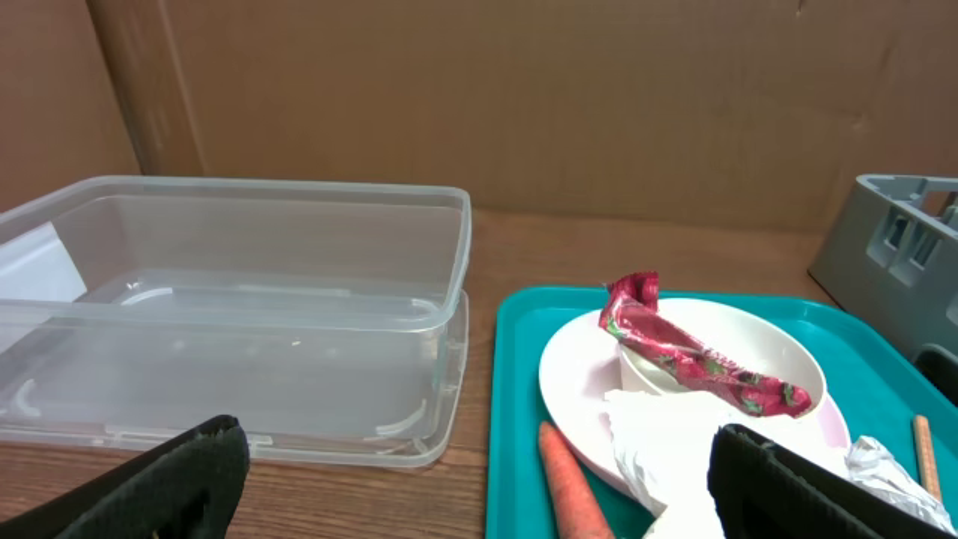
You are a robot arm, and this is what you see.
(1) What's the left-right separation from the fingertips to the teal plastic tray at pixel (879, 390)? Roughly is fine.
Solution: Something like 11 inches to the right.
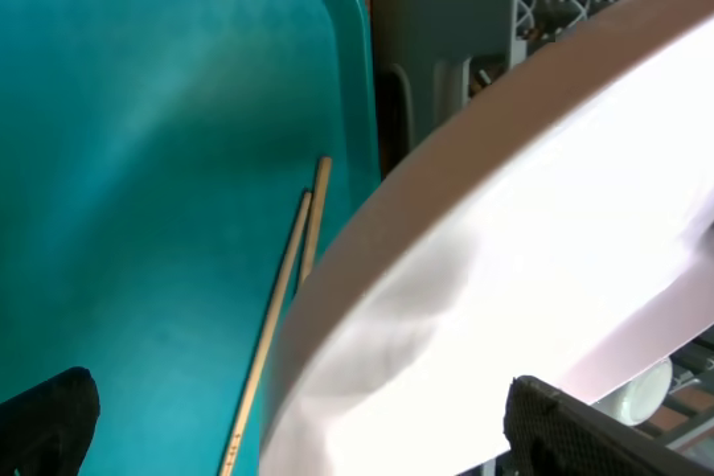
(2) What's the left-right separation from the fingertips to the teal plastic tray at pixel (109, 130)? Roughly is fine.
Solution: Something like 4 inches to the left.
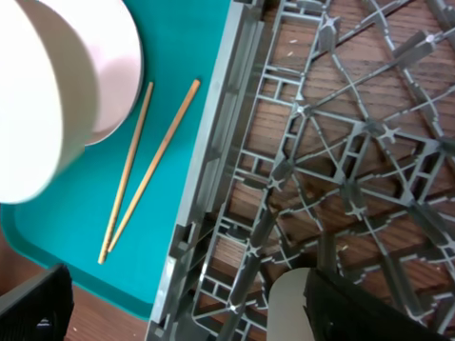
(3) What's the left-right separation from the fingertips to the teal plastic tray at pixel (52, 226)? Roughly is fine.
Solution: Something like 8 inches to the left.
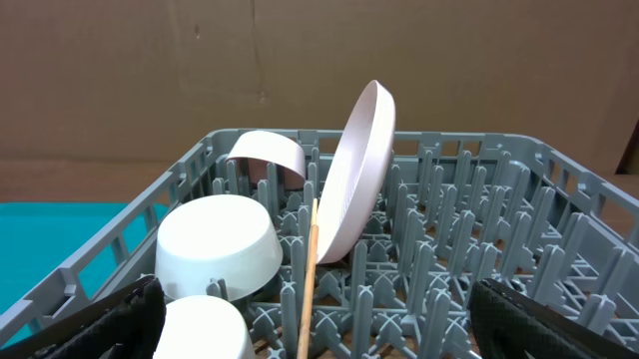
(4) What's the left-right separation from the fingertips to the small white cup at pixel (205, 333)? Roughly is fine.
Solution: Something like 2 inches to the left.
